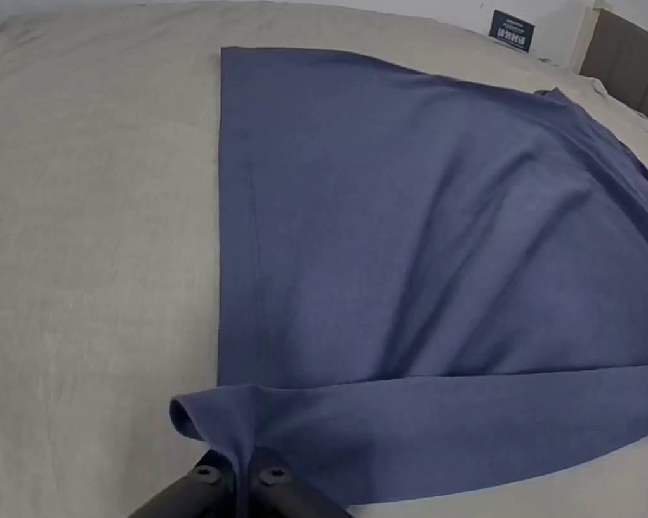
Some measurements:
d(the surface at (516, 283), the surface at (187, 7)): 852 mm
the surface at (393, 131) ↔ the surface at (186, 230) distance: 196 mm
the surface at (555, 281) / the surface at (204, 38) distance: 489 mm
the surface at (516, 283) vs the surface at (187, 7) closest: the surface at (516, 283)
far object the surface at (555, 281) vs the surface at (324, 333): the surface at (555, 281)
